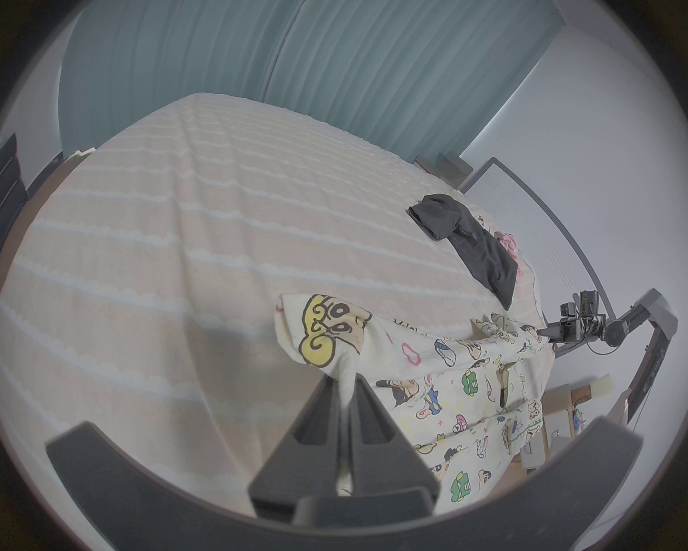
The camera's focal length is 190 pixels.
Please tell me the depth of the point at (265, 346) as seen from the camera. [centimetres] Just the number.
16.5
Compared with the point at (358, 138), is the point at (201, 334) closer to the camera?
yes
Depth estimate for the point at (445, 137), please. [centimetres] Just the number.
127.8
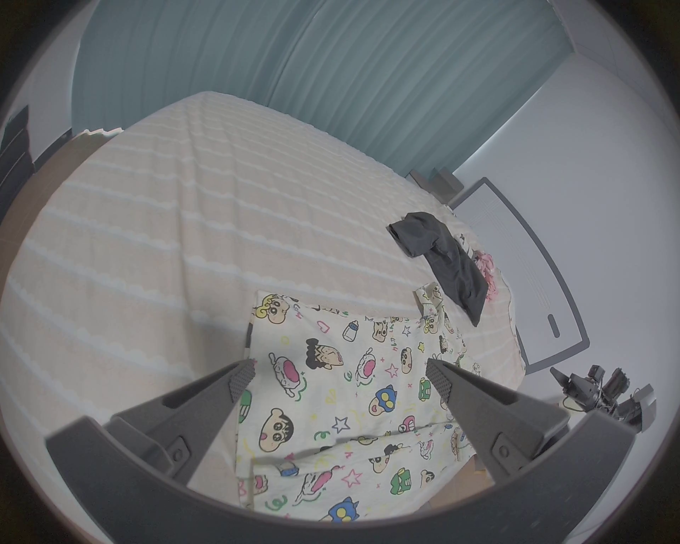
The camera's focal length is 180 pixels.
Please tell me the depth of the point at (326, 422) as seen from the camera. [centimetres] Just the number.
19.4
Compared with the point at (477, 196), is the point at (502, 270) closer to the camera?
yes
Depth estimate for the point at (375, 335), please. [centimetres] Just the number.
31.7
